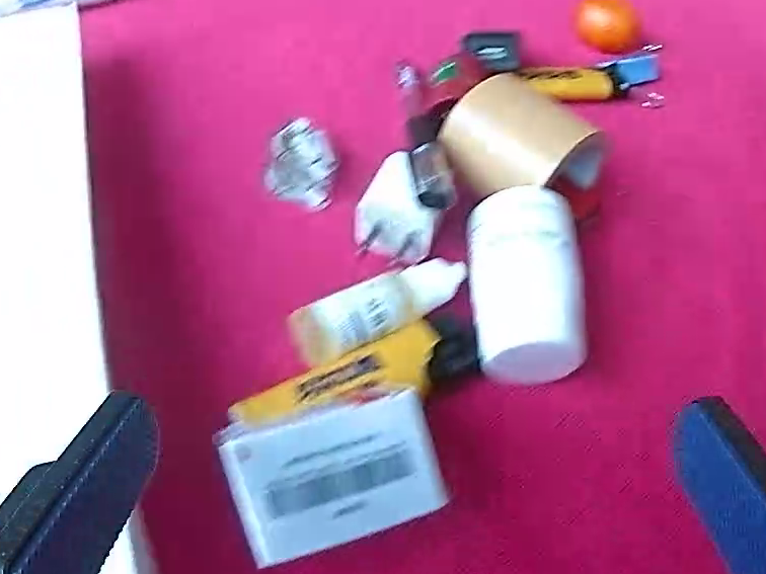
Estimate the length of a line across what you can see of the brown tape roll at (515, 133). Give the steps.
True span ≈ 6.0 cm
Opposite edges: (437, 140), (594, 127)
Apparent span = √((594 − 437)² + (140 − 127)²) = 158 px
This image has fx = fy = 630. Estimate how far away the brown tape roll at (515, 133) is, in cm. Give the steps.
Depth = focal length × true span ÷ apparent span = 630 × 6.0 ÷ 158 = 23.9 cm
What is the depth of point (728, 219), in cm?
26.3
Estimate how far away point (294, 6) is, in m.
0.366
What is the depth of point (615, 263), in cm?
23.8
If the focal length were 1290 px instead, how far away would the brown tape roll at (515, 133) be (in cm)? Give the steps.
Depth = focal length × true span ÷ apparent span = 1290 × 6.0 ÷ 158 = 49.0 cm
